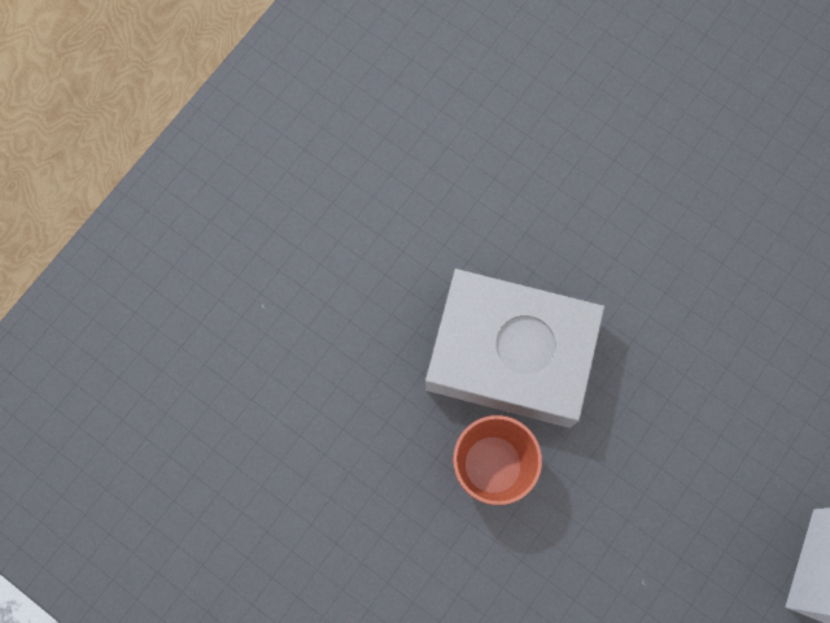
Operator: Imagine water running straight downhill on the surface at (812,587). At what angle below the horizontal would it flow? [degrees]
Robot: 90 deg.
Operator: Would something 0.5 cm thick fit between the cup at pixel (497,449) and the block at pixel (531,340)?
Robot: Yep.
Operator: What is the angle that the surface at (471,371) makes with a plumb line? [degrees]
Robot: 90 deg.
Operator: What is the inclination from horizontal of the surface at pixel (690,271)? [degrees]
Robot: 0 deg.
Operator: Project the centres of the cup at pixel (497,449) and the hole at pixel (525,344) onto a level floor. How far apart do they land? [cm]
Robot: 6.7 cm.
